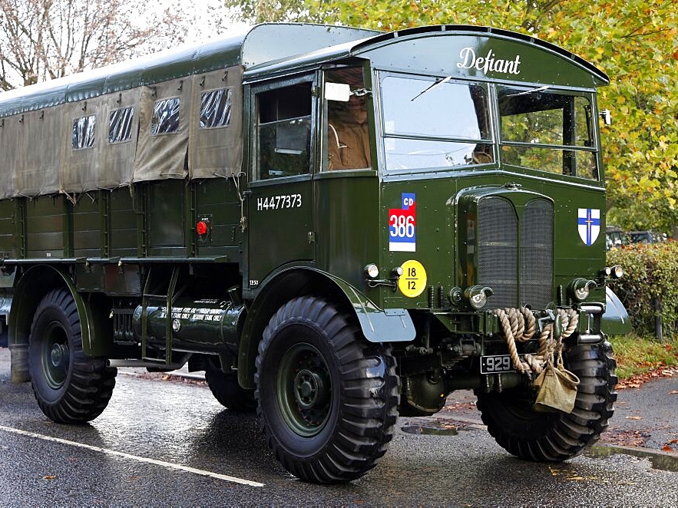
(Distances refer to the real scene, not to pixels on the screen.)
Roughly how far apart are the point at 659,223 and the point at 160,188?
2837cm

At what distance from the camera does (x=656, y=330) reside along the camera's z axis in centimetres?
1442

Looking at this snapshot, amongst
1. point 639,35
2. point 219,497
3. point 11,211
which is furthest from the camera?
point 639,35

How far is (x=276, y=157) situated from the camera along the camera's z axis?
8.42 m

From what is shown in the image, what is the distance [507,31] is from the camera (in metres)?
8.28

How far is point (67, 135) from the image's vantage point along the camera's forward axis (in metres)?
11.1

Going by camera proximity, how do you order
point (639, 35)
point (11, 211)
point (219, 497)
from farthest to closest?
point (639, 35)
point (11, 211)
point (219, 497)

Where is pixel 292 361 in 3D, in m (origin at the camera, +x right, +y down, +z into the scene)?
(-0.36, 0.82, 8.01)

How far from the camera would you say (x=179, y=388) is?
1342 centimetres

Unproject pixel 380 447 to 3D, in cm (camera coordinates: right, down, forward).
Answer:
(29, 135, 738)

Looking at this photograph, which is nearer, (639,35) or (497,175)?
(497,175)

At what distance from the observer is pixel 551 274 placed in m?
8.25

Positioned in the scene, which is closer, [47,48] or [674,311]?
[674,311]

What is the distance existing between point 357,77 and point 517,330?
2183 mm

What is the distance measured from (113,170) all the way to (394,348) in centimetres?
400

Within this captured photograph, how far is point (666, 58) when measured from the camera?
14.4 meters

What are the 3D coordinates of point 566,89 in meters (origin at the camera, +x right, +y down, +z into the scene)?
(1.90, -1.38, 8.86)

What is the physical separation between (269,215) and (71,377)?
11.2 ft

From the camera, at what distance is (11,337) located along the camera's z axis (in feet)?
38.2

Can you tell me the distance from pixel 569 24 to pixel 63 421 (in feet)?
26.7

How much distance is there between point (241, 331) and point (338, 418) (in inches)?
61.6

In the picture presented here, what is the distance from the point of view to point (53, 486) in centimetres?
771

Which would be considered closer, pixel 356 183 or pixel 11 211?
pixel 356 183
